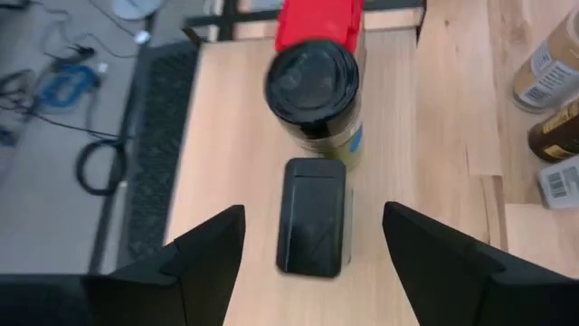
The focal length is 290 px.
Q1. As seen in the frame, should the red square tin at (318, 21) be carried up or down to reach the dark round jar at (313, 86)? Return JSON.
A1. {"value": "down"}

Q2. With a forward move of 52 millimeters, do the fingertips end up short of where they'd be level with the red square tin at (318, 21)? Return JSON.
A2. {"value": true}

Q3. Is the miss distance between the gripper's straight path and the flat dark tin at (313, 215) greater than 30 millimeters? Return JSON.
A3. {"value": false}

